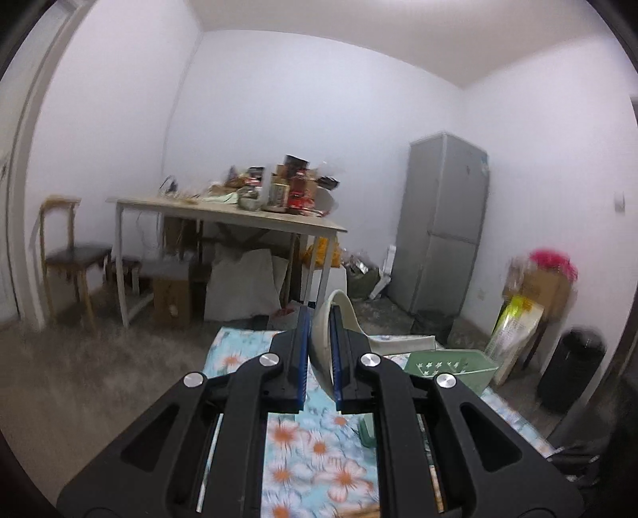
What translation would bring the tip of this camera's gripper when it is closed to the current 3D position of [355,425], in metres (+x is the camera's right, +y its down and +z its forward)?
(0.054, 0.226, 0.171)

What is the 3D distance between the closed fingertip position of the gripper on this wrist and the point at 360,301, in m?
2.152

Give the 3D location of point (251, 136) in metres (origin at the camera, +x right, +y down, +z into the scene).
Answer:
(-0.665, -1.123, 2.102)

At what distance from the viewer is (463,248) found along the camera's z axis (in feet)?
6.404

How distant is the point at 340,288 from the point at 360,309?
27.8 cm

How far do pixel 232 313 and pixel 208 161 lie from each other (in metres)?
1.525

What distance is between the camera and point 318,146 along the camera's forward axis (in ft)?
7.223

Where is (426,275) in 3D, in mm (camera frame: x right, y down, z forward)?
(908, 187, 1941)

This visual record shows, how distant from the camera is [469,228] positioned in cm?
191.6

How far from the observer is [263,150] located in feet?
7.032

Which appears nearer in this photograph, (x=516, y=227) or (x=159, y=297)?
(x=159, y=297)

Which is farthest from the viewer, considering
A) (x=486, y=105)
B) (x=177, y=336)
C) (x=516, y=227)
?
(x=486, y=105)

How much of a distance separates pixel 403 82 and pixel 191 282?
9.373 ft

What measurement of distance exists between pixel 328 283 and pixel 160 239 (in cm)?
133.7

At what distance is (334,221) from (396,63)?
2.069 meters

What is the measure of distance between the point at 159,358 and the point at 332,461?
3.579 ft

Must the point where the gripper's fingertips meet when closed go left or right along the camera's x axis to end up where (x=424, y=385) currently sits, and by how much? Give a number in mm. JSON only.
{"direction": "right", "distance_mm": 35}

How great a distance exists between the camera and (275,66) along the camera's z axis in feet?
6.511

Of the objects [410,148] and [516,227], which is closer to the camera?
[516,227]

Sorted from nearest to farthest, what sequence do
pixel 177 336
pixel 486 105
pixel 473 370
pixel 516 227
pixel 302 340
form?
pixel 302 340 → pixel 473 370 → pixel 177 336 → pixel 516 227 → pixel 486 105

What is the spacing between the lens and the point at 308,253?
1.990 meters

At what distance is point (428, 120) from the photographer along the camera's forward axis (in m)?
2.275

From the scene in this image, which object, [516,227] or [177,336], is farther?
[516,227]

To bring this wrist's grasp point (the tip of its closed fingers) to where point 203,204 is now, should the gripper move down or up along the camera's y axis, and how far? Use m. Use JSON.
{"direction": "up", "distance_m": 0.281}

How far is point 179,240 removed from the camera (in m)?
1.642

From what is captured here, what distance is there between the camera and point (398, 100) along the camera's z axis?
7.231ft

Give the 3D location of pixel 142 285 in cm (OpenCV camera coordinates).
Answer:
(-131.2, 23.3, 145.2)
